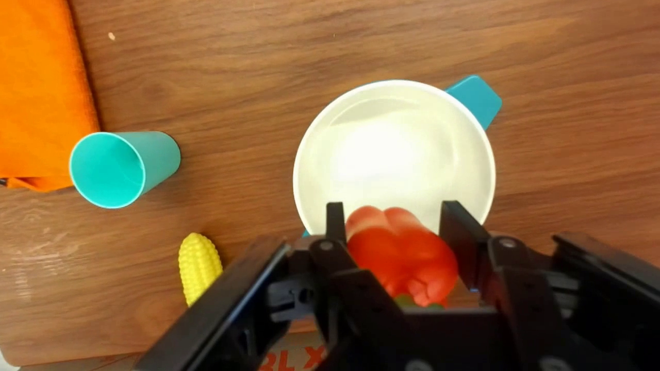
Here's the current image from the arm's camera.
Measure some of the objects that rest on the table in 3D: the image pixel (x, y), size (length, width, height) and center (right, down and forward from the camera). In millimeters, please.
1. teal plastic cup: [109, 170]; [51, 48, 66]; [-140, -16, 271] mm

